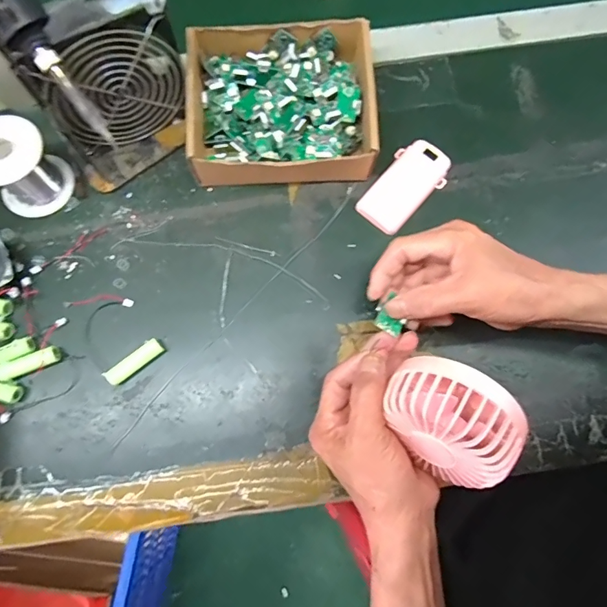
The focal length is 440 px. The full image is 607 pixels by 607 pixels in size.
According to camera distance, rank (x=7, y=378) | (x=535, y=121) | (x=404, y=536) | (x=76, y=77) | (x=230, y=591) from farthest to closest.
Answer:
(x=230, y=591), (x=535, y=121), (x=7, y=378), (x=76, y=77), (x=404, y=536)

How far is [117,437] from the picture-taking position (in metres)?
0.364

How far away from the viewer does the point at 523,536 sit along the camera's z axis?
16.47 inches

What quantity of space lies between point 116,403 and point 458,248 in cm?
29.9

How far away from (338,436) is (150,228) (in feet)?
0.827

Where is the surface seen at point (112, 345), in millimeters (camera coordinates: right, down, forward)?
(-167, 37, 381)

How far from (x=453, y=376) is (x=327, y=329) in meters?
0.136

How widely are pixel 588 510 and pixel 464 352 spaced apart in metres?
0.182

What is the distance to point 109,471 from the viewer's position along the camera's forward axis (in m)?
0.359

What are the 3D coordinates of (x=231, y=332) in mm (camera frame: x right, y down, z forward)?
(-63, 25, 383)

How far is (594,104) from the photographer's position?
1.471ft

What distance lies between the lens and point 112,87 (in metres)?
0.355

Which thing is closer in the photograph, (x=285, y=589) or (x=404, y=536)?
(x=404, y=536)

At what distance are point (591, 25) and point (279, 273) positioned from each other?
41.3 cm

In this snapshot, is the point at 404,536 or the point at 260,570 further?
the point at 260,570

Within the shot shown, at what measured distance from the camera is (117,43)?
1.063 feet

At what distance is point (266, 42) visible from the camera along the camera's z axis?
0.407 metres

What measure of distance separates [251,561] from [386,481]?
835 millimetres

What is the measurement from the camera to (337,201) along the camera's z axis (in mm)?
417

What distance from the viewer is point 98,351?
0.380 metres

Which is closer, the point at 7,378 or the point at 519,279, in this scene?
the point at 519,279

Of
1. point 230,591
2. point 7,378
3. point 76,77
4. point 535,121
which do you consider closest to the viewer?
point 76,77

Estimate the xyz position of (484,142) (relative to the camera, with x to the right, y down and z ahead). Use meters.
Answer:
(0.178, -0.159, 0.437)
